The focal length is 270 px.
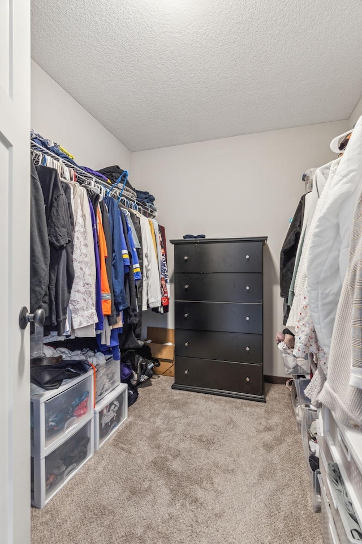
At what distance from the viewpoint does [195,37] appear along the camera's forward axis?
1.66m

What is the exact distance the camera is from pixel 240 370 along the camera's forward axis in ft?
7.75

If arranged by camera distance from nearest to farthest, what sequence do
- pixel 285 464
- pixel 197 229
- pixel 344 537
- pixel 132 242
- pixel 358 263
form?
1. pixel 358 263
2. pixel 344 537
3. pixel 285 464
4. pixel 132 242
5. pixel 197 229

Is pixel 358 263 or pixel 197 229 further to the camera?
pixel 197 229

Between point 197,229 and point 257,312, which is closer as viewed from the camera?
point 257,312

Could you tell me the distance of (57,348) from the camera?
172 centimetres

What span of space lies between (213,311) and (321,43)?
2.04 metres

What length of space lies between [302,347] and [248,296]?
140 cm

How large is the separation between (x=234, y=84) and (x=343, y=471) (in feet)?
7.86

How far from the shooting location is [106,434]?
5.81 feet

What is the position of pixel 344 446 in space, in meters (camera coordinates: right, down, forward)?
(0.52, 0.56, 0.86)

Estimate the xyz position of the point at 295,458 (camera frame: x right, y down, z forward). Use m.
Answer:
(0.67, 1.10, 1.58)

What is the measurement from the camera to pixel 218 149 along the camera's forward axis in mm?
2906

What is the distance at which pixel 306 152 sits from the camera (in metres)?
2.64

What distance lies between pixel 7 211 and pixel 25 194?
0.11m

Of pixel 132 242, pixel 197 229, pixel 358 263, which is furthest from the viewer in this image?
pixel 197 229

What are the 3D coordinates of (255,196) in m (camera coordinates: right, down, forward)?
(0.78, -0.79, 2.80)

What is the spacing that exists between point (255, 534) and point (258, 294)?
1545 mm

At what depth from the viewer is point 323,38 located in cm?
166

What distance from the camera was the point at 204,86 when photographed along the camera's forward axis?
2082 millimetres

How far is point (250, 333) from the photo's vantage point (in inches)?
92.7

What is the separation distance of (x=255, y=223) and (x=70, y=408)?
2291 millimetres
